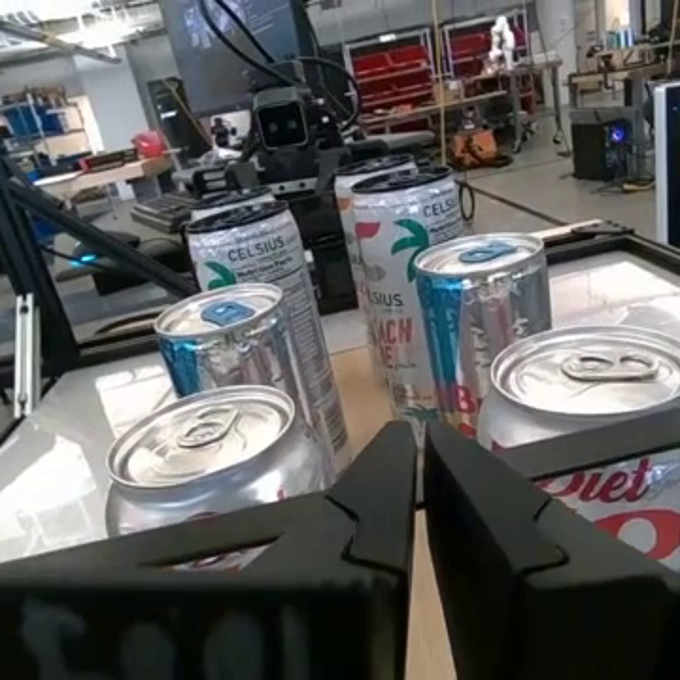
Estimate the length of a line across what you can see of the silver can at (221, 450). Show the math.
Real span ≈ 5.6 cm
Opposite edges: (112, 476), (311, 430)
Apparent span = √((311 - 112)² + (476 - 430)²) = 204 px
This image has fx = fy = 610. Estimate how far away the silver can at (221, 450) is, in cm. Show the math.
Distance = focal length · real span / apparent span = 610 · 5.6 / 204 = 16.7 cm
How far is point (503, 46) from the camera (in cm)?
443.0
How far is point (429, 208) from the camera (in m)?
0.31
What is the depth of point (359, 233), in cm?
32.1
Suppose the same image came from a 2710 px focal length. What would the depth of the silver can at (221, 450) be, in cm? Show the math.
Distance = focal length · real span / apparent span = 2710 · 5.6 / 204 = 74.4 cm
